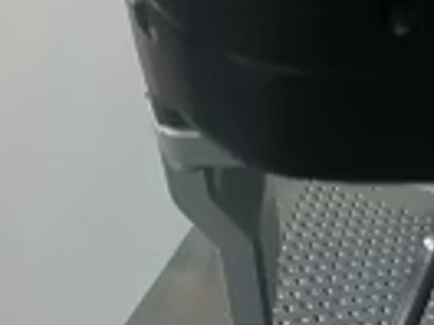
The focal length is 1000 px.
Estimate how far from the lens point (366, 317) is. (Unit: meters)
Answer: Its depth is about 0.636 meters.
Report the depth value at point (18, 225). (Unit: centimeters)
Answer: Its depth is about 151.3 centimeters.
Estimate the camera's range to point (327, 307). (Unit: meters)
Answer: 0.635 meters, roughly.
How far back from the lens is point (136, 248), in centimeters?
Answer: Around 148.0 centimeters.
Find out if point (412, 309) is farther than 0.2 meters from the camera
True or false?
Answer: True.
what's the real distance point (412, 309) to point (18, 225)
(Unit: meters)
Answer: Around 1.182 meters, point to point.
